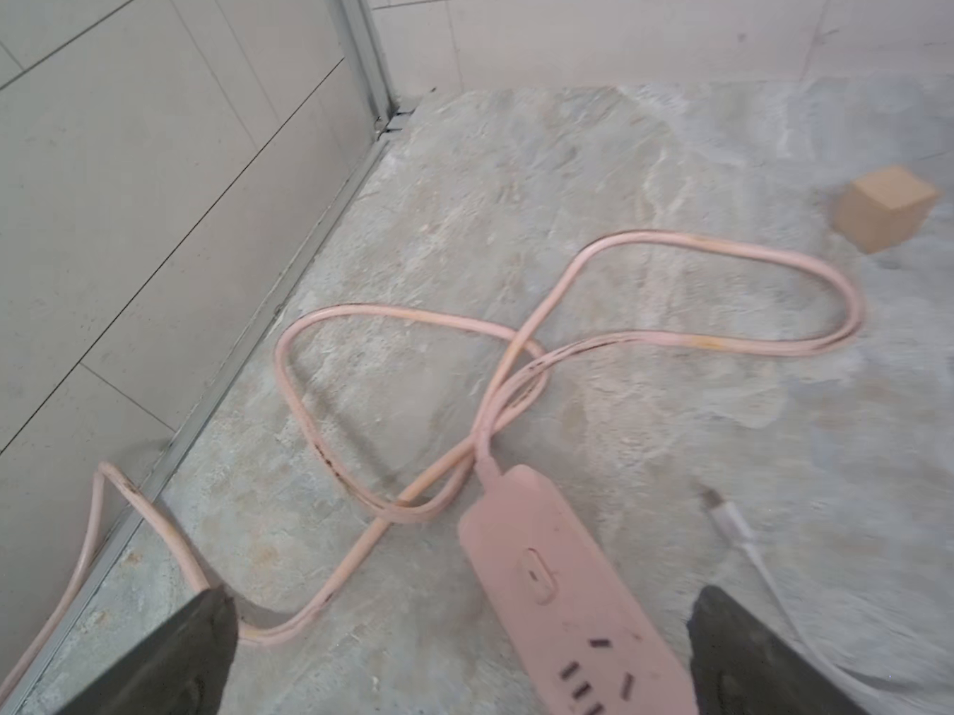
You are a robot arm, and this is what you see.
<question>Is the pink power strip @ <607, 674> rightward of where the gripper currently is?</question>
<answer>Yep</answer>
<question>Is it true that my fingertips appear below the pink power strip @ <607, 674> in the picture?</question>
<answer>Nope</answer>
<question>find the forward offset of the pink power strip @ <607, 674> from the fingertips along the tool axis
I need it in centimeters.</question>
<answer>Approximately 3.6 cm</answer>
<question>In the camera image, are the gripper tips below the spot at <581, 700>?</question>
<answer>Nope</answer>
